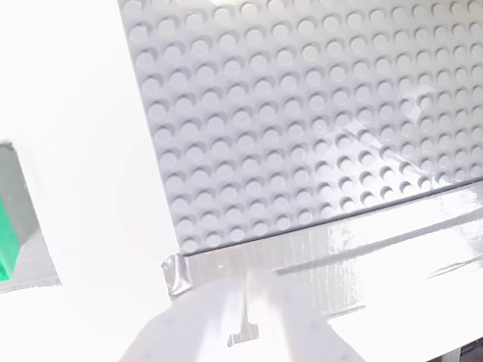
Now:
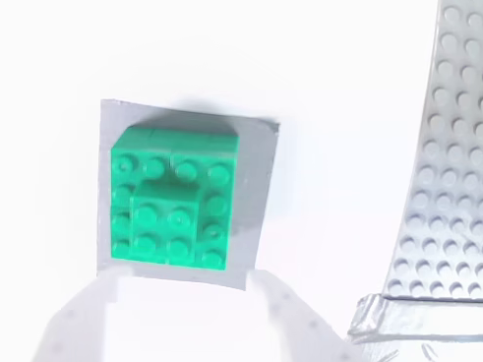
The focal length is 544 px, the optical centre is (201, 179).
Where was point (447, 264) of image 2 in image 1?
[231, 206]
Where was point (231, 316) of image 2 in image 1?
[58, 309]
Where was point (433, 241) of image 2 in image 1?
[204, 191]
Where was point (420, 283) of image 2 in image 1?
[213, 232]
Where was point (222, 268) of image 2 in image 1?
[7, 277]
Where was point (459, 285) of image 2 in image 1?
[260, 221]
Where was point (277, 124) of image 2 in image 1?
[10, 143]
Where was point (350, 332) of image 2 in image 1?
[171, 294]
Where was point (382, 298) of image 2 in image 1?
[181, 256]
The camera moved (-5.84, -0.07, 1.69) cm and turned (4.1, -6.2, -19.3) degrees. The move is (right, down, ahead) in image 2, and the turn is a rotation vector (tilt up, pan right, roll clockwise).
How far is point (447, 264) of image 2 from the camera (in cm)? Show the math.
Match in image 1: (231, 206)
Lens distortion: too large to triangulate
Depth by eye ≈ 16.0 cm
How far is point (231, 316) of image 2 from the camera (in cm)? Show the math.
Match in image 1: (58, 309)
Lens distortion: too large to triangulate
Depth by eye ≈ 17.5 cm
